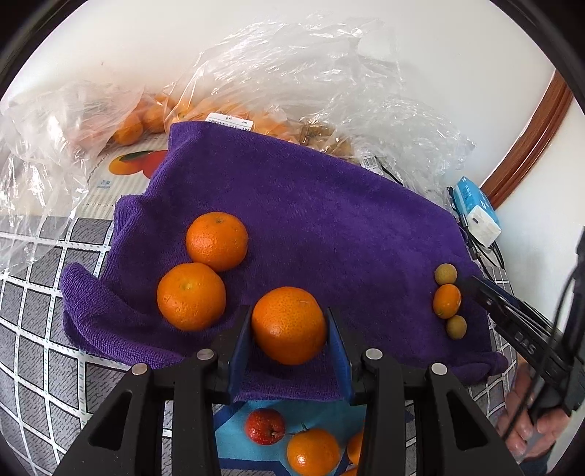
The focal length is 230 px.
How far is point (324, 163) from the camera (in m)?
0.213
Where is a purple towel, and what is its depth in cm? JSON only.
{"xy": [332, 229], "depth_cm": 20.2}
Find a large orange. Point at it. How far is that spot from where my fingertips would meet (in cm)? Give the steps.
Where the fingertips would meet: pixel (288, 313), depth ≈ 13.1 cm
Large orange: pixel (289, 326), depth ≈ 9.9 cm
Ahead = object depth − fingertip depth = 9.9 − 13.1 = -3.2 cm
Right of the fingertips ≈ 0.1 cm
Down from the fingertips ≈ -0.2 cm
Distance = √(ahead² + right² + down²) = √((-3.2)² + 0.1² + (-0.2)²) = 3.2 cm
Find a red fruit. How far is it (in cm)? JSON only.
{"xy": [265, 423], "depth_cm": 9.4}
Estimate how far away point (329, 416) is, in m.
0.118
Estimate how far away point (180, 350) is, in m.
0.109
